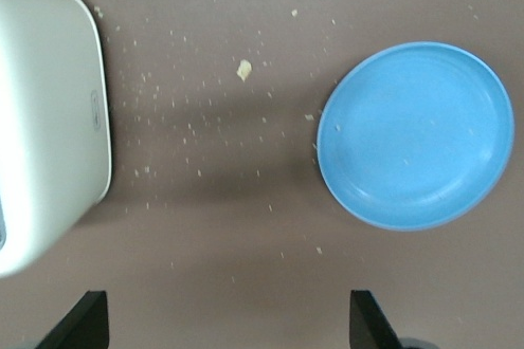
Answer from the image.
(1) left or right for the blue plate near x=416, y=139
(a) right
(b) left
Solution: (a)
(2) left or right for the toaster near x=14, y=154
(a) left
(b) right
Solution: (a)
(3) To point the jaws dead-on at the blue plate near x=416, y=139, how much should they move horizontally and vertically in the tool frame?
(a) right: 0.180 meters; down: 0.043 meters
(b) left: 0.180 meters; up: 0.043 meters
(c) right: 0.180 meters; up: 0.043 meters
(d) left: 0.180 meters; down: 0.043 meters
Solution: (c)
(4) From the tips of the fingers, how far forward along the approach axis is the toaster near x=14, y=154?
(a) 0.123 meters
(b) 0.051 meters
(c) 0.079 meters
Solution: (a)
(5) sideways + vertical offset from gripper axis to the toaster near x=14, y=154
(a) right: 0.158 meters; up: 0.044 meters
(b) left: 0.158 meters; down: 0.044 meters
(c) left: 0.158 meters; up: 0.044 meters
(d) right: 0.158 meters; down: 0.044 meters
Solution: (c)
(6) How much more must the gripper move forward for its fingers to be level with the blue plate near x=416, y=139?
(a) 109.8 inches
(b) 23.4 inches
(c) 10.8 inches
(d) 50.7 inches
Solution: (c)
